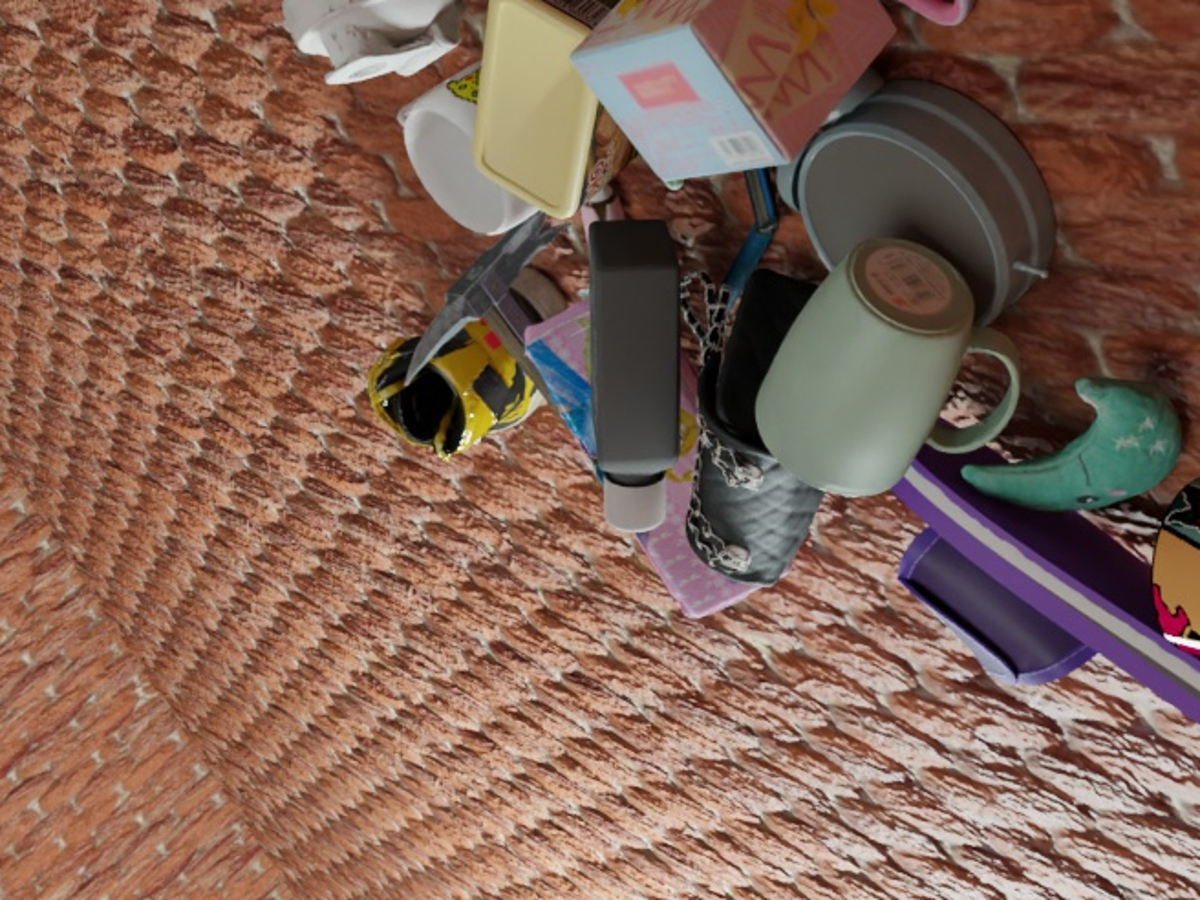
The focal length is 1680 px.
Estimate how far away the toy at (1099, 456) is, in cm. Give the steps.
Edge pixels: (1014, 504), (1163, 390)
Real size: about 8.9 cm
Size in the image = sqrt((1163 - 1014)^2 + (504 - 390)^2) = 188 px
Depth = focal length * real size / size in the image = 1680 * 8.9 / 188 = 79.5 cm
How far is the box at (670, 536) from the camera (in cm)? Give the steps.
Edge pixels: (572, 303), (745, 599)
Real size: about 21.7 cm
Size in the image = sqrt((745 - 572)^2 + (599 - 303)^2) = 343 px
Depth = focal length * real size / size in the image = 1680 * 21.7 / 343 = 106.3 cm
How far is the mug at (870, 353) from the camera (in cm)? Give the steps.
Edge pixels: (963, 277), (783, 467)
Real size: about 12.2 cm
Size in the image = sqrt((963 - 783)^2 + (467 - 277)^2) = 262 px
Depth = focal length * real size / size in the image = 1680 * 12.2 / 262 = 78.2 cm
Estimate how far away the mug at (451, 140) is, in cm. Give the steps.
Edge pixels: (436, 85), (496, 236)
Real size: about 9.7 cm
Size in the image = sqrt((496 - 436)^2 + (236 - 85)^2) = 162 px
Depth = focal length * real size / size in the image = 1680 * 9.7 / 162 = 100.6 cm
